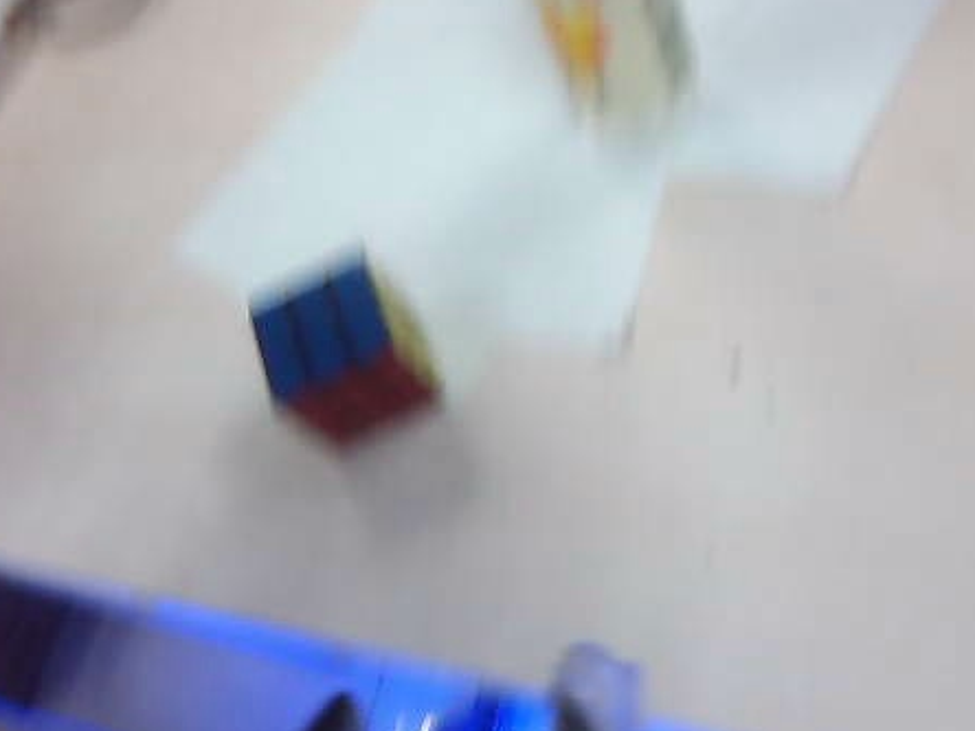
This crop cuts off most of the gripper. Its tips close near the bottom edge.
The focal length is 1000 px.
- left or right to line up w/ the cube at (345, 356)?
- Left
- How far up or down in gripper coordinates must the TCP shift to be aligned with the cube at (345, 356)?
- Down 14.5 cm
